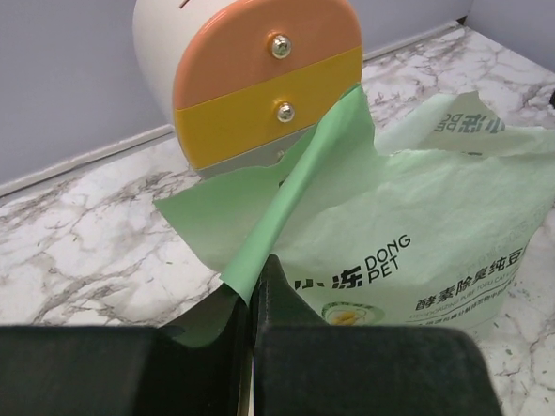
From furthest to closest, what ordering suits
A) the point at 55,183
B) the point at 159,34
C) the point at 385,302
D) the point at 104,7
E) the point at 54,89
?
1. the point at 55,183
2. the point at 54,89
3. the point at 104,7
4. the point at 159,34
5. the point at 385,302

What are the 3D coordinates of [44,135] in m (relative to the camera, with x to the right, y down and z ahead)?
(-0.344, -0.107, 0.540)

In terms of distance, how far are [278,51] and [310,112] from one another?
0.102m

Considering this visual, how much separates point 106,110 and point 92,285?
27.2cm

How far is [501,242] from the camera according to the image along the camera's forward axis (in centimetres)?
20.0

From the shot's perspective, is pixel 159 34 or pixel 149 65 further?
pixel 149 65

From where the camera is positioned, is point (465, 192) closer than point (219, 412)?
No

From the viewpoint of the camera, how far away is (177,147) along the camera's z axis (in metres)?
0.584

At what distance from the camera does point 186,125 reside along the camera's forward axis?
36.9cm

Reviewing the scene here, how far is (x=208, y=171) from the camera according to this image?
1.387ft

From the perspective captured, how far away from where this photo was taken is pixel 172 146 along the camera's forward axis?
0.587 m

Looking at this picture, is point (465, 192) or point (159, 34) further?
point (159, 34)

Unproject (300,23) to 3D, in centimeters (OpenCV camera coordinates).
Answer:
(2.2, -17.5, 35.4)

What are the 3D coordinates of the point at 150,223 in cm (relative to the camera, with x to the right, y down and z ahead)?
(-17.1, 2.0, 49.4)

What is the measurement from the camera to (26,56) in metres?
0.463

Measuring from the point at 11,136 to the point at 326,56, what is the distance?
450 mm

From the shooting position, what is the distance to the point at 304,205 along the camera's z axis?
0.160m

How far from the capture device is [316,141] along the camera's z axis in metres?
0.149

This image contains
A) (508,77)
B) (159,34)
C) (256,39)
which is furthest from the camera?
(508,77)

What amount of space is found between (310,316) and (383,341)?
2.08 inches

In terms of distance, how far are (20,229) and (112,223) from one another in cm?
13.1

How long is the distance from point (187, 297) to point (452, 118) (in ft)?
1.127

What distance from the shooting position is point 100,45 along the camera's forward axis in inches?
19.50
